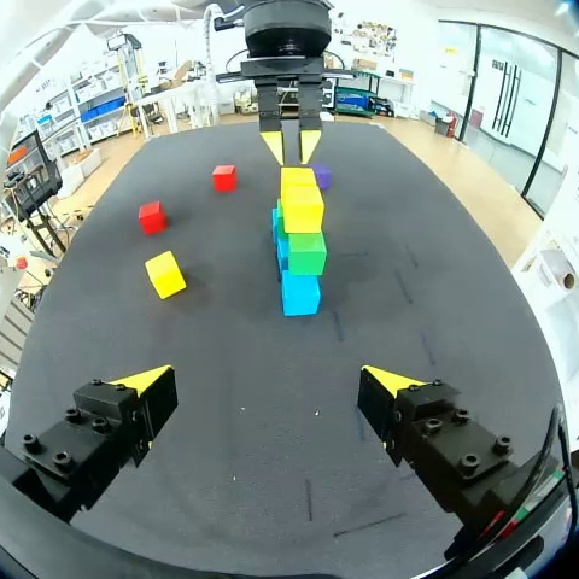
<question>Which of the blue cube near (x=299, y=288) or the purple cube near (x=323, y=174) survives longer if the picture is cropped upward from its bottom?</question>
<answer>The purple cube.</answer>
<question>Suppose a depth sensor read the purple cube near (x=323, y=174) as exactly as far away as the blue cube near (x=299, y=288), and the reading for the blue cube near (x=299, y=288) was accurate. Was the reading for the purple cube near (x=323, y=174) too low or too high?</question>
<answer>Too low.</answer>
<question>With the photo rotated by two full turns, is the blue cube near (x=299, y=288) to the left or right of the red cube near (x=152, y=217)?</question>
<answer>Right.</answer>
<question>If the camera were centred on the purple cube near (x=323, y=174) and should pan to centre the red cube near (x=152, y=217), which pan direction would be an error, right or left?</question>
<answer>Right.</answer>
